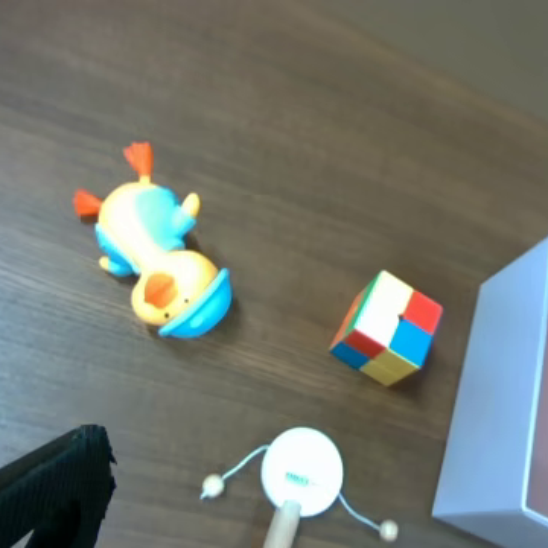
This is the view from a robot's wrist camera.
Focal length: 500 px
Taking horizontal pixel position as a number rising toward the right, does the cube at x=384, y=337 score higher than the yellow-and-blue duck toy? Yes
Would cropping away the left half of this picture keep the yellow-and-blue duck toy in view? No
